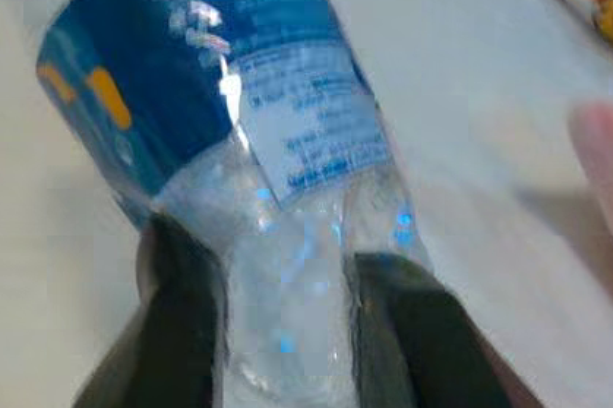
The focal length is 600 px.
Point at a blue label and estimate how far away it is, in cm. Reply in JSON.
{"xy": [207, 35], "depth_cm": 10.2}
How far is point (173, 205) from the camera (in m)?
0.105
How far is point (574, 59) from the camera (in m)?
0.435
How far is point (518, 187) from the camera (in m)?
0.325
